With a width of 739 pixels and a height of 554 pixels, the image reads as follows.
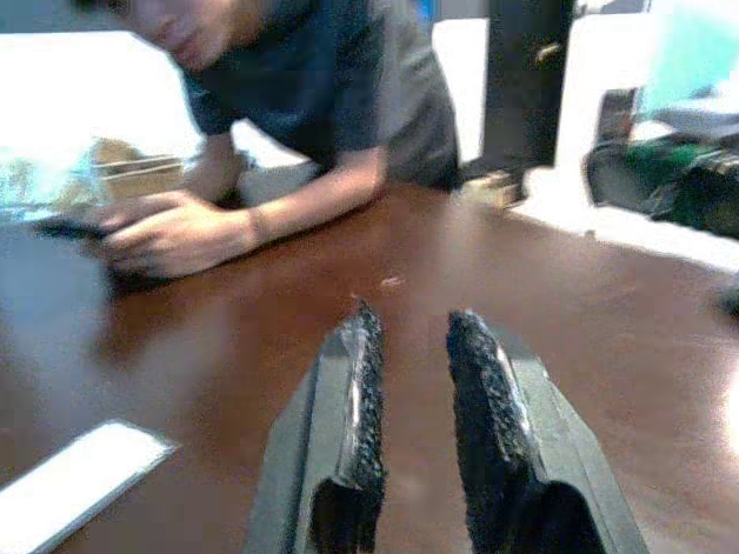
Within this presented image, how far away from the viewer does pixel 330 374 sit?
83 mm

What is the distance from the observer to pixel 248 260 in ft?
1.773

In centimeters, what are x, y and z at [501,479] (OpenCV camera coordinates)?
(2.0, 3.0, 7.0)

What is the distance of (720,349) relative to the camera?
0.314 m

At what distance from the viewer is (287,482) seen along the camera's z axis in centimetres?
6.8

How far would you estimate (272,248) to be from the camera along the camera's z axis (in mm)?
575

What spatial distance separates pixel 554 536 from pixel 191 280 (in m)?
0.484

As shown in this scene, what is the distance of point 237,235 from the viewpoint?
0.525m

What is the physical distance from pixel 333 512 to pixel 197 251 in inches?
18.73

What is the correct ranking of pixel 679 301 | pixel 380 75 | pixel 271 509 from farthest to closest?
pixel 380 75
pixel 679 301
pixel 271 509

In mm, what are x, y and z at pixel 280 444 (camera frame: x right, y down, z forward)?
(-14, 26, 73)

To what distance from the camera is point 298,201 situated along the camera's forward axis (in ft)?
1.893

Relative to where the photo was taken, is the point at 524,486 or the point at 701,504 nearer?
the point at 524,486

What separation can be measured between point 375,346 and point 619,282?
0.388 m

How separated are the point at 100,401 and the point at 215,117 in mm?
591

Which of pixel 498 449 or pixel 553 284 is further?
pixel 553 284

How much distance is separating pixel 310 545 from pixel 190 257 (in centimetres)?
48.0

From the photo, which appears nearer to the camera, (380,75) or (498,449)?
(498,449)

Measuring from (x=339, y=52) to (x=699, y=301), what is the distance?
0.495m

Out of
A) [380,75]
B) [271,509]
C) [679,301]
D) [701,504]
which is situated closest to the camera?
[271,509]

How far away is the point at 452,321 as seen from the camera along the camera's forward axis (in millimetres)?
106

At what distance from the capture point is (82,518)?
0.748 feet

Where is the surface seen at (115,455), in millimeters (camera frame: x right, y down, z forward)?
(-141, 99, 262)
